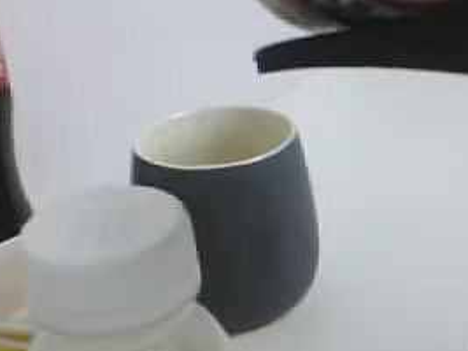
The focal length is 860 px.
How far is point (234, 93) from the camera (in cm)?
67.6
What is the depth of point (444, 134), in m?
0.58
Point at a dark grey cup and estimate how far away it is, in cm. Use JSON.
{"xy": [230, 206], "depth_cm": 37.1}
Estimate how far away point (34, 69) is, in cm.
51.2
